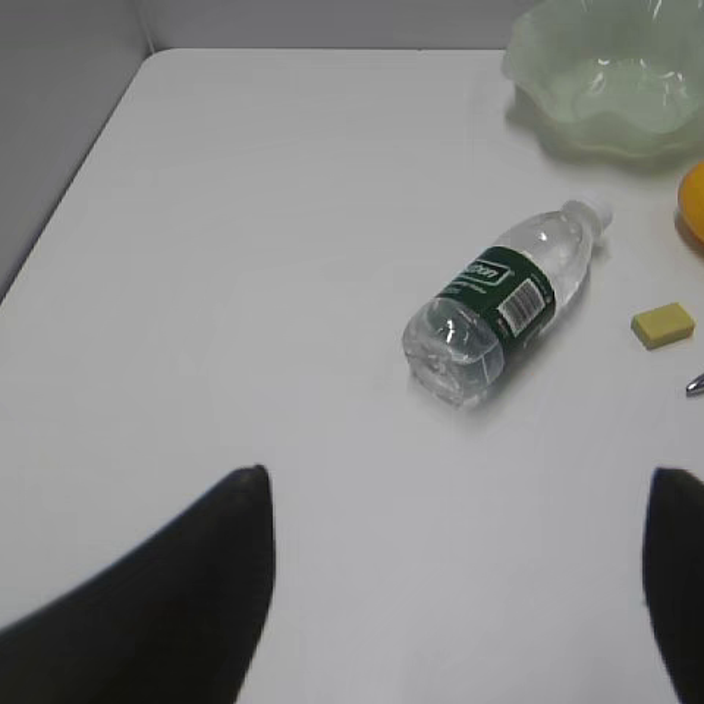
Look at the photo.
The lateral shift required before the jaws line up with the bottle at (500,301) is 29 millimeters to the right.
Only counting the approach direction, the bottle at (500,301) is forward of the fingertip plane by 275 millimeters.
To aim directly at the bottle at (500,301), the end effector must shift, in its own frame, down.
